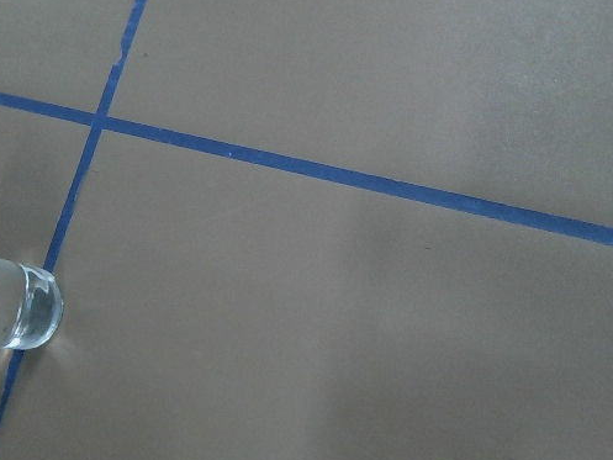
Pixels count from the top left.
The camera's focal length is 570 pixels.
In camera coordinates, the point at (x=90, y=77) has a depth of 0.446 meters.
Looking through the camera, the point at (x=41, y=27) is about 0.469 meters away.
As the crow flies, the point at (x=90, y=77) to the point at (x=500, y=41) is 0.300 meters.
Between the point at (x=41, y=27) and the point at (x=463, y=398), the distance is 0.425 meters.
